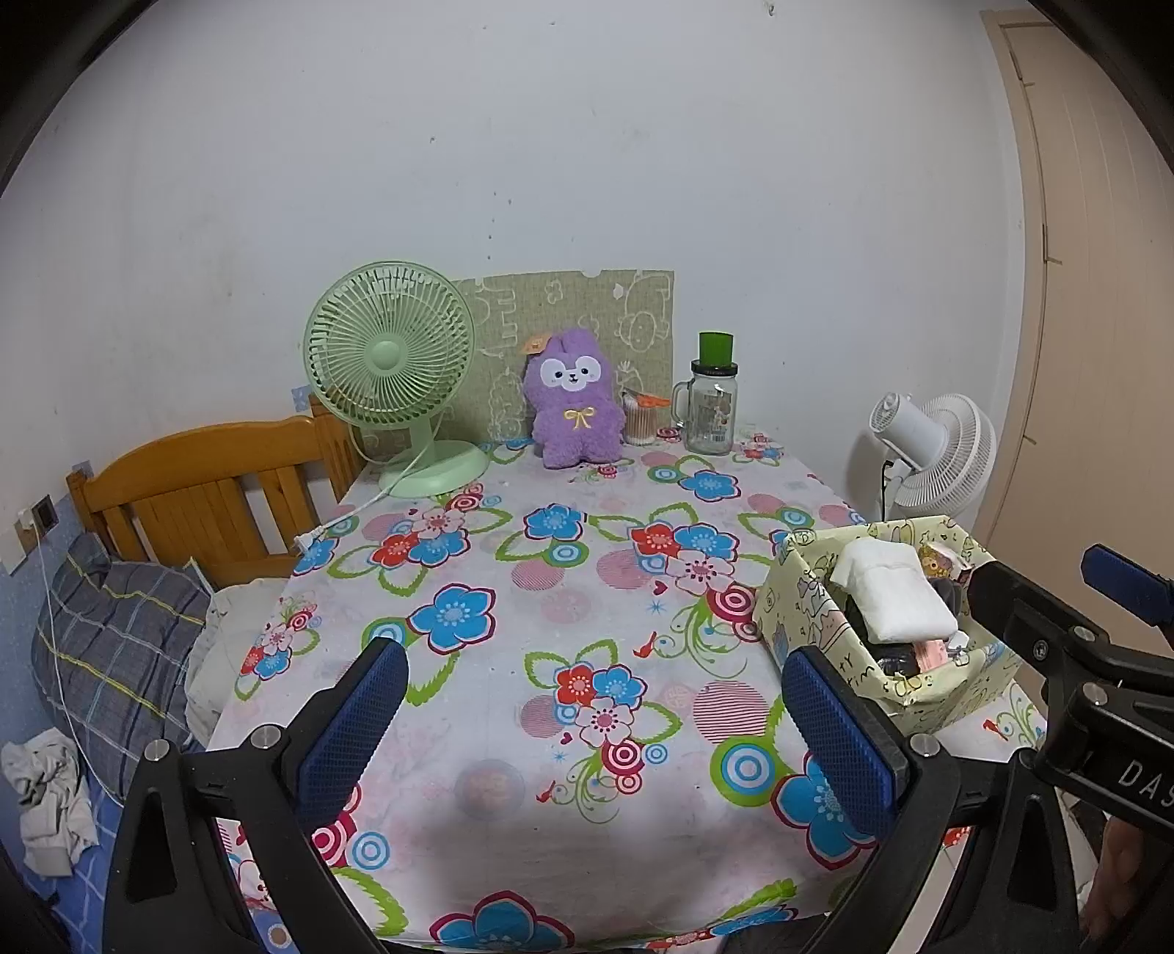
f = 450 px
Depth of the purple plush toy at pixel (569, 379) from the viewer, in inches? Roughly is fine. 26 in
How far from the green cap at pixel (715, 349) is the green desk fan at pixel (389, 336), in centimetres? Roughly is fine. 45 cm
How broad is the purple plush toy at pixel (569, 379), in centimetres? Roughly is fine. 12 cm
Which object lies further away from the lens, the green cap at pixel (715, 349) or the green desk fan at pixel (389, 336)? The green cap
